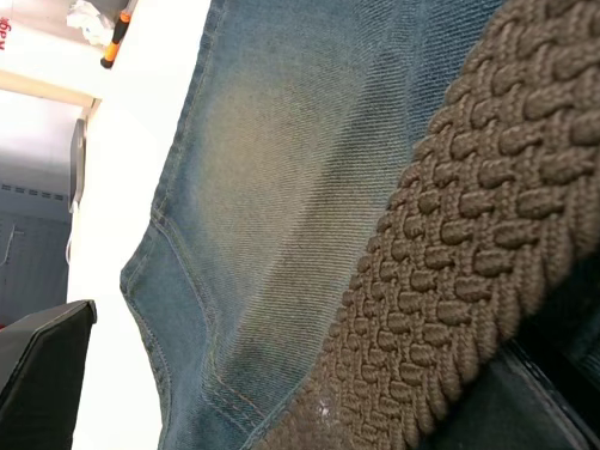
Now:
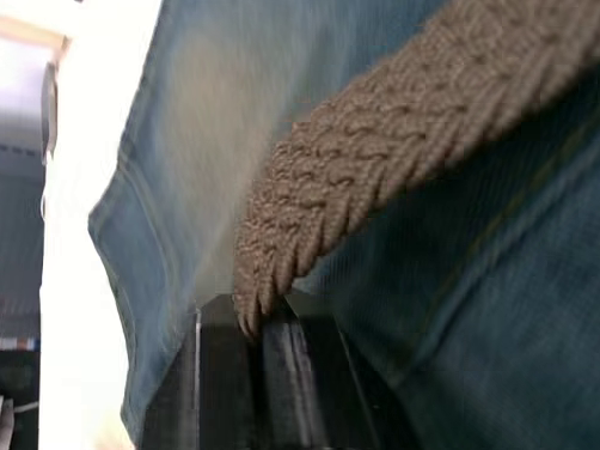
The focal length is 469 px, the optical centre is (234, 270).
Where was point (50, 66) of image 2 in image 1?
[80, 121]
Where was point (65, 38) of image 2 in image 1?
[95, 99]
